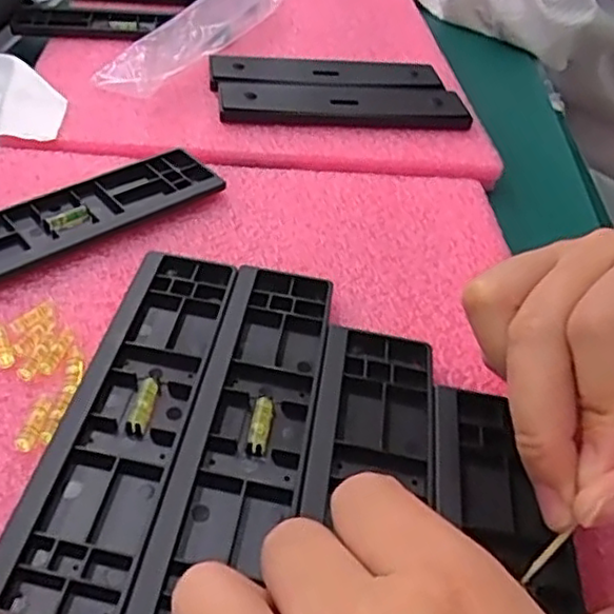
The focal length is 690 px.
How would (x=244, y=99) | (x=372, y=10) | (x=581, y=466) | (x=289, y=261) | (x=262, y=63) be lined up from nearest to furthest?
(x=581, y=466) < (x=289, y=261) < (x=244, y=99) < (x=262, y=63) < (x=372, y=10)

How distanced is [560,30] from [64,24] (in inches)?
15.72

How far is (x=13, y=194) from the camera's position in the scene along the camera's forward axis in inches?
13.41

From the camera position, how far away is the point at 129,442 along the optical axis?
24.6 cm

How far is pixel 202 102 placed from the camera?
43.0 centimetres

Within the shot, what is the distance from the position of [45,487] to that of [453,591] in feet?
0.437

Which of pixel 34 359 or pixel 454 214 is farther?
pixel 454 214

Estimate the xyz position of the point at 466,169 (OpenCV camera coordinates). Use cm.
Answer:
(9.3, -8.2, 41.0)

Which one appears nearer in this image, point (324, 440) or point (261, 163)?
point (324, 440)

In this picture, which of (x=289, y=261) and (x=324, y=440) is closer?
(x=324, y=440)

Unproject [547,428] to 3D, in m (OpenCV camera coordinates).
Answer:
(0.067, 0.033, 0.208)

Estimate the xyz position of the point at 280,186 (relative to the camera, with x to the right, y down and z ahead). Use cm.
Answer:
(-1.4, -6.5, 37.2)

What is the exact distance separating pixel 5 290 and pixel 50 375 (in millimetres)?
54

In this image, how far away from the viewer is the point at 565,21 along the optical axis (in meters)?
0.564

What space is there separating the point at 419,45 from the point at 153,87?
22.7 centimetres

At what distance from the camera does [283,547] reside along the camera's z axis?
0.595 ft

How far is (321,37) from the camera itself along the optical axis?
53.1 centimetres

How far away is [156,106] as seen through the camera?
0.418 meters

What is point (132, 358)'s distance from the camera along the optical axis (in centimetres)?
27.3

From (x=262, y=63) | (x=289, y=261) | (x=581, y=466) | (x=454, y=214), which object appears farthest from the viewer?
(x=262, y=63)

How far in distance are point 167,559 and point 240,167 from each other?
0.224 meters

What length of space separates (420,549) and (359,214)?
0.228m

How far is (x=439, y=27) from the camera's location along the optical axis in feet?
2.049
